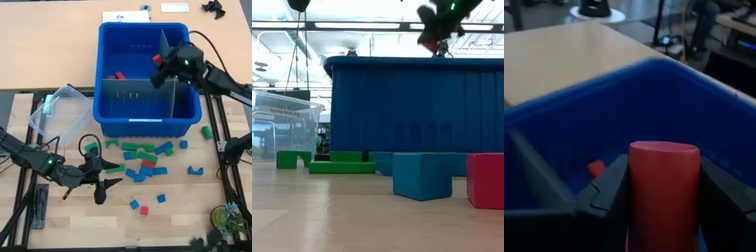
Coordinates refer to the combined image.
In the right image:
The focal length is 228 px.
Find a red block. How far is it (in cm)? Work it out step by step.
Pixel: (663, 183)
Edges: (631, 196), (697, 198)
Apparent size = √((697 - 631)² + (198 - 196)²) = 66 px
Physical size ≈ 2.5 cm
Distance from the camera = focal length · physical size / apparent size = 228 · 2.5 / 66 = 8.6 cm
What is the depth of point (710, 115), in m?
0.451
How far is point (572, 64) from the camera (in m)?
0.874
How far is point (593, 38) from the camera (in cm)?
111.0
